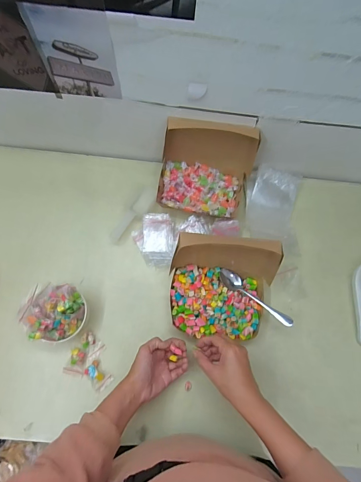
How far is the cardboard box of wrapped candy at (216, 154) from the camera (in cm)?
63.2
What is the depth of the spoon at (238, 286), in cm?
59.3
